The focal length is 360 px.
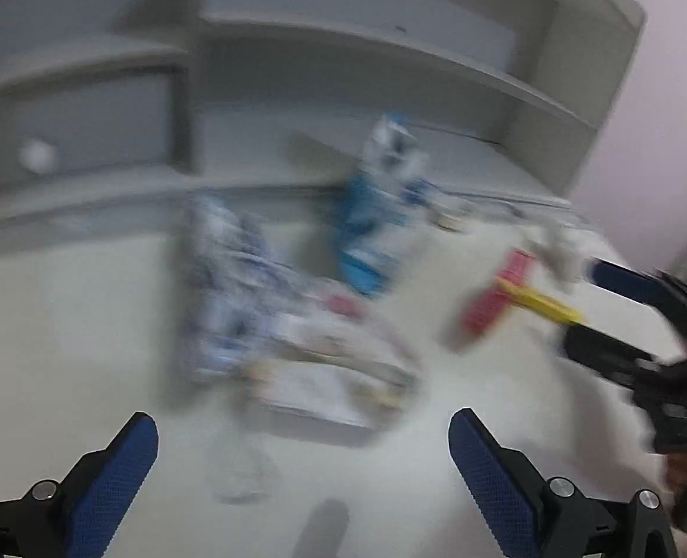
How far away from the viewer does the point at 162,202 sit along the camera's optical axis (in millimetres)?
239

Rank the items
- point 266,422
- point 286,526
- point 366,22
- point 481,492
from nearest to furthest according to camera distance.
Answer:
point 481,492, point 286,526, point 266,422, point 366,22

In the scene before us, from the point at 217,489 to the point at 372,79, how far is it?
0.42m

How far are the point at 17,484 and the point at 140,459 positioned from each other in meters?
0.09

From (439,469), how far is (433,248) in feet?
0.56

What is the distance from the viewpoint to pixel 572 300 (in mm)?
291

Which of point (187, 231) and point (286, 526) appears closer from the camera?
point (286, 526)

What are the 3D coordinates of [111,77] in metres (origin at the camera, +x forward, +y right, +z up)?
(0.170, -0.142, 0.136)

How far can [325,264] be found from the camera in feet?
0.78

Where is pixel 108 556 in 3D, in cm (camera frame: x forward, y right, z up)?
(8.6, -8.9, -10.7)

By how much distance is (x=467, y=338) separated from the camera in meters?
0.22

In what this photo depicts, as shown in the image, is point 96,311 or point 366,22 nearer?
point 96,311

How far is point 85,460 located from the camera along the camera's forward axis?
0.209ft

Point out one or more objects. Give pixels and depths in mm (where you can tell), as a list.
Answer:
- bag [377,214]: 211 mm
- box [489,302]
- wrappers [239,284]: 159 mm

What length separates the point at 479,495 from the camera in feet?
0.27

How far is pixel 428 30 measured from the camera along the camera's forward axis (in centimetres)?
34.5

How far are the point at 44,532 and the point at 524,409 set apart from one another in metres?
0.23

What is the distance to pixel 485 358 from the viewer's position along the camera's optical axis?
0.705ft
